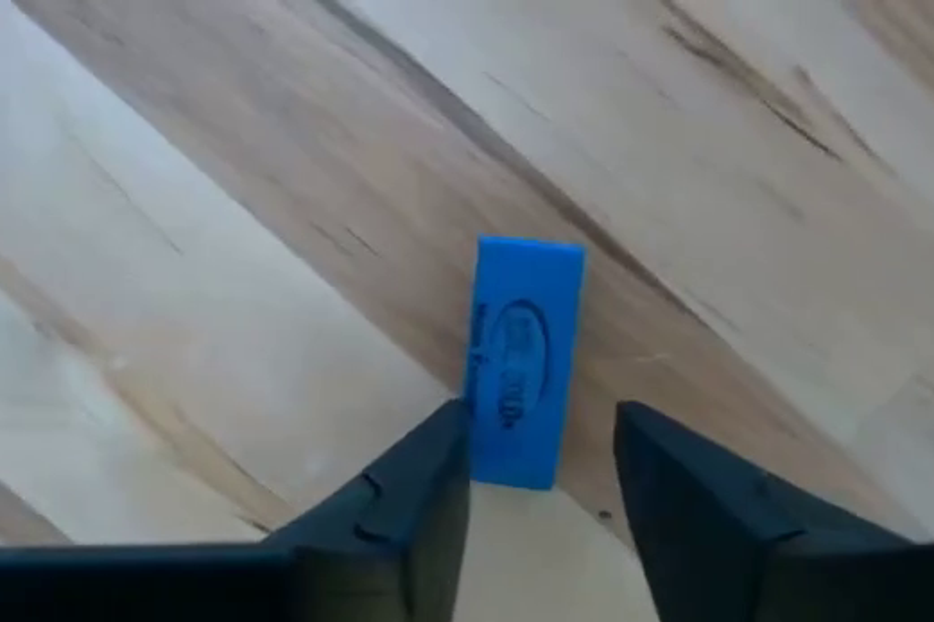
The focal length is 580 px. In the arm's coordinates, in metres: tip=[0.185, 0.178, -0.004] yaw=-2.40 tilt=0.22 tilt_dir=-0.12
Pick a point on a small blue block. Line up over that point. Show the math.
Small blue block: at (529, 271)
Spot straight below the gripper: (552, 422)
Offset right in the picture ≈ -0.005 m
Offset up in the picture ≈ 0.027 m
Picture right, in the arm's axes = (cos(yaw), sin(yaw)) = (cos(-2.40), sin(-2.40)) = (-0.737, -0.675)
Picture up, in the arm's axes = (-sin(yaw), cos(yaw)) = (0.675, -0.737)
Move = offset right × picture right + offset up × picture up = -0.005 × (-0.737, -0.675) + 0.027 × (0.675, -0.737) = (0.022, -0.017) m
Target = tip + move = (0.185, 0.178) + (0.022, -0.017) = (0.207, 0.161) m
Distance to move = √(0.022² + (-0.017)²) = 0.028 m
Already lined up (within 0.02 m)? 0.028 ≥ 0.02, so no
